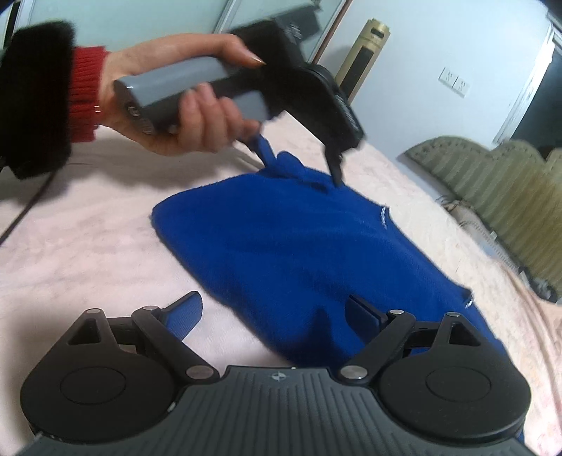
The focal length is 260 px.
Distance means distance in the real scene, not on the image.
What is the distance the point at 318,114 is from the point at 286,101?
3.0 centimetres

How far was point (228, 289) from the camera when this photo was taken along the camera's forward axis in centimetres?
16.1

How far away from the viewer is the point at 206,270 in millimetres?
165

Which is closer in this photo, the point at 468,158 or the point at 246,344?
the point at 246,344

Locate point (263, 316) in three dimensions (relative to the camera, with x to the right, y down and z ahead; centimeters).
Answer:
(-0.9, 5.0, 15.4)

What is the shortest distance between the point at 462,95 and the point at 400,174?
946 mm

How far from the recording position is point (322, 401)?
0.154ft

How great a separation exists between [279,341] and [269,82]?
20.0cm

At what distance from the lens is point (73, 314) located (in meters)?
0.11

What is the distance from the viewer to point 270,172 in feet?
0.95

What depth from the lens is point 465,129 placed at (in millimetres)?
1054

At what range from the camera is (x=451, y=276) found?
0.34 metres

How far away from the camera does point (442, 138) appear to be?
1.12m

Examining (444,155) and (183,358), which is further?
(444,155)

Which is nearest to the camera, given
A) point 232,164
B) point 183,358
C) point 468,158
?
point 183,358

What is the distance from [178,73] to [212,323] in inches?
6.30

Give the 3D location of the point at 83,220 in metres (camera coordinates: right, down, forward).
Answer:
(-0.139, -0.010, 0.149)
